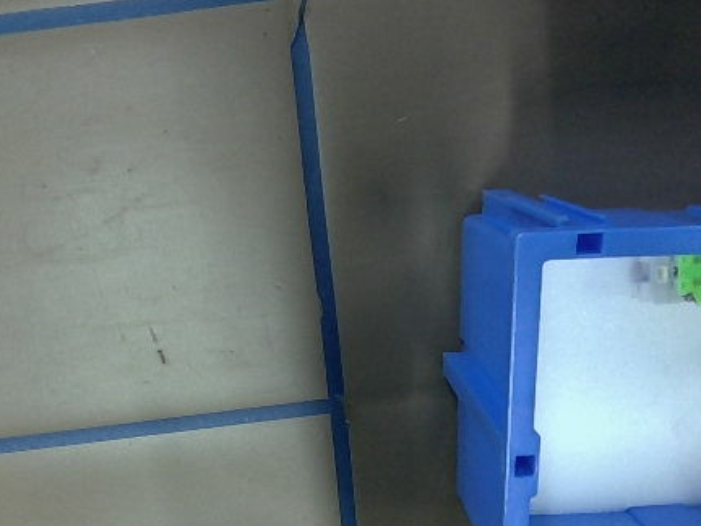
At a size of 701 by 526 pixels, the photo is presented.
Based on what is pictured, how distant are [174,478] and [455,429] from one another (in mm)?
178

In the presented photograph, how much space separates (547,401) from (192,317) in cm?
21.5

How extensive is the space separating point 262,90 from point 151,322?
14.7 cm

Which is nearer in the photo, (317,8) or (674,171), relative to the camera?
(317,8)

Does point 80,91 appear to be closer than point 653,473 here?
Yes

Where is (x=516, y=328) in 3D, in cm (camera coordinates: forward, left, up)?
(30.6, -6.6, -2.7)

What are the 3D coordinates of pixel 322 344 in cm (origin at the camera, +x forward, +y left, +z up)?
(44.6, 1.7, -4.9)

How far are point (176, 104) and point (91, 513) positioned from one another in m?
0.259

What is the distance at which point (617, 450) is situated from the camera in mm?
453

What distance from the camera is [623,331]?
0.442m

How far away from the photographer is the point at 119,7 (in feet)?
1.302

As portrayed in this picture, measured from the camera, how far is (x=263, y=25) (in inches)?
15.96

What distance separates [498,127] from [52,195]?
251 millimetres

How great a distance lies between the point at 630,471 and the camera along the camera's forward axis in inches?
17.95

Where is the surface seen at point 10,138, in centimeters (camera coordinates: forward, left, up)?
(40.5, 18.7, 6.8)

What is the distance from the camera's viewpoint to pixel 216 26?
15.88 inches

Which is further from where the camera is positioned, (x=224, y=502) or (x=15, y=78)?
(x=224, y=502)

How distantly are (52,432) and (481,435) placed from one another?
0.256m

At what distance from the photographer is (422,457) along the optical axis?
18.38 inches

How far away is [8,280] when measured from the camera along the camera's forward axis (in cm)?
42.1

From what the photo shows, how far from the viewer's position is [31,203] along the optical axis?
16.29 inches
